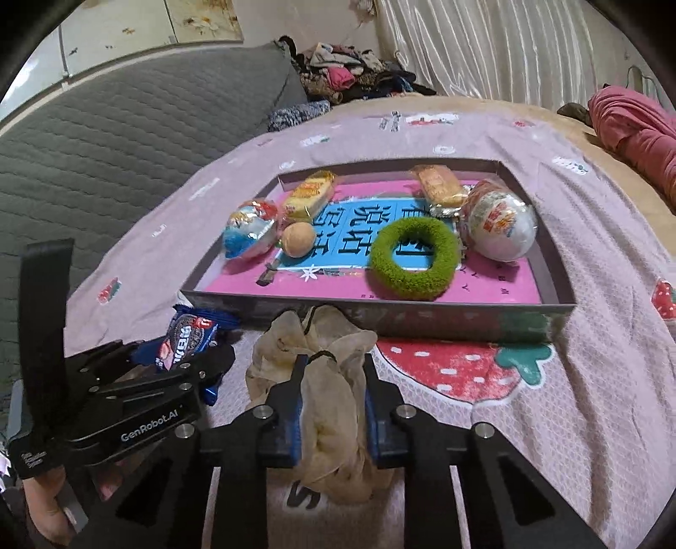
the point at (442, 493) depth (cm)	4
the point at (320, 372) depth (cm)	10
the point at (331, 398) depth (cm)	10
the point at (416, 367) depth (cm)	14
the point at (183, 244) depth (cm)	33
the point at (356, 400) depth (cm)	10
